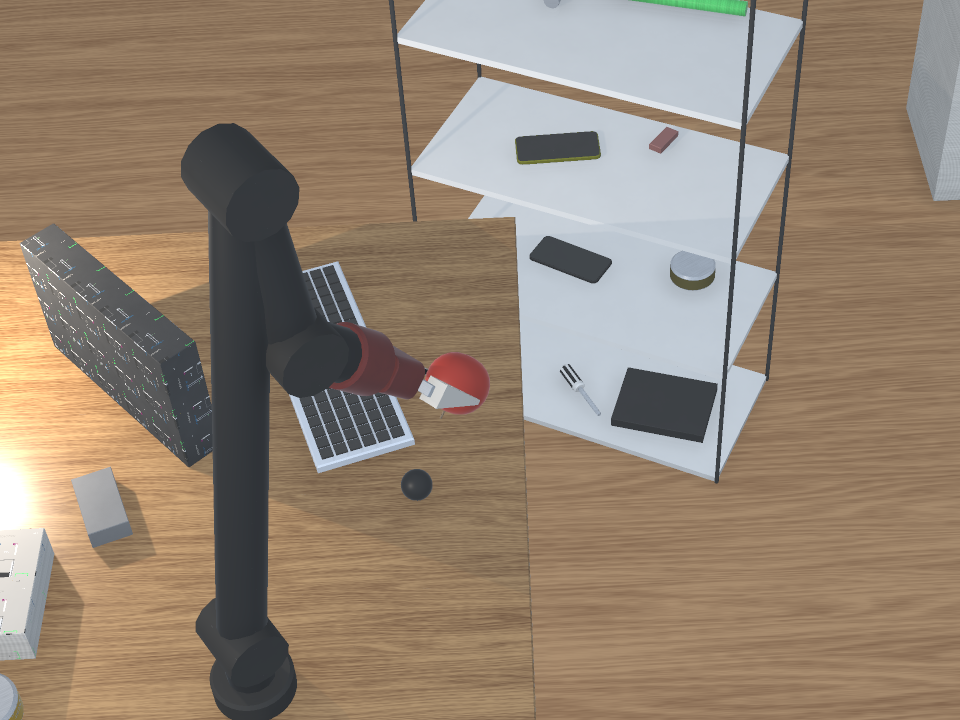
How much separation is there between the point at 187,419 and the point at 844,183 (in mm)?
2126

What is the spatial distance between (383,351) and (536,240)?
1664mm

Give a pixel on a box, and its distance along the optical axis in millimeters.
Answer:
(122, 343), 2119 millimeters

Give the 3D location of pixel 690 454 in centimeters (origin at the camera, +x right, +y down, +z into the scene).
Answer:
(40.8, 18.3, 330.9)

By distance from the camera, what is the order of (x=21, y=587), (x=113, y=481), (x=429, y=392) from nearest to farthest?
(x=429, y=392), (x=21, y=587), (x=113, y=481)

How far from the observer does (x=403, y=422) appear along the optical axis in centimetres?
221.0

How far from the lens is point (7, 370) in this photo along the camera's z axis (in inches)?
91.79

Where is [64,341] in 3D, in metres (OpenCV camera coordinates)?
(-0.562, -0.025, 2.307)

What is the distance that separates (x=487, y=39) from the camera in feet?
9.251

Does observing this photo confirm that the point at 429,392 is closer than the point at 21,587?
Yes

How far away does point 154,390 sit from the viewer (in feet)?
6.973

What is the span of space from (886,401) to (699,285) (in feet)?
1.628

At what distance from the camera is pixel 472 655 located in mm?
1978

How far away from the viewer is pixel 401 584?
2.052m

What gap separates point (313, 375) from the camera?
63.34 inches

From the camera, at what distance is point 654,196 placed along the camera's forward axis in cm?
296.4

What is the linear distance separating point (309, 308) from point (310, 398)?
67.1 cm

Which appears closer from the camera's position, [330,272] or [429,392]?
[429,392]
